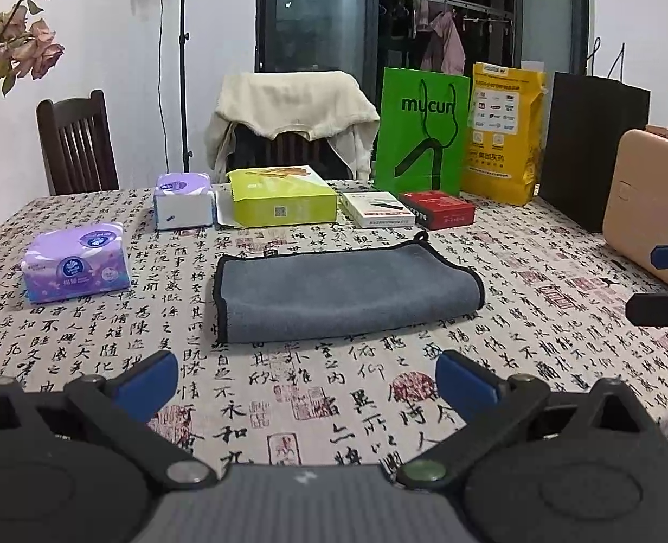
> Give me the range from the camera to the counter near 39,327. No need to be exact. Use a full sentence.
Looking through the camera, the counter near 39,327 is about 0.36 meters away.
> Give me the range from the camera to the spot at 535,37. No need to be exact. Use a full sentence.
Looking through the camera, the spot at 535,37 is about 2.16 meters away.
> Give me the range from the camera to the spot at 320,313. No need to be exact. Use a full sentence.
Looking through the camera, the spot at 320,313 is about 0.40 meters away.
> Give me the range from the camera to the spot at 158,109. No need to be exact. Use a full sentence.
Looking through the camera, the spot at 158,109 is about 1.68 meters away.
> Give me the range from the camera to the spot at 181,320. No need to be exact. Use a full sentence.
Looking through the camera, the spot at 181,320 is about 0.41 meters away.
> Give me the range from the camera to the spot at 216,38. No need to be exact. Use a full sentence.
Looking through the camera, the spot at 216,38 is about 1.70 meters away.
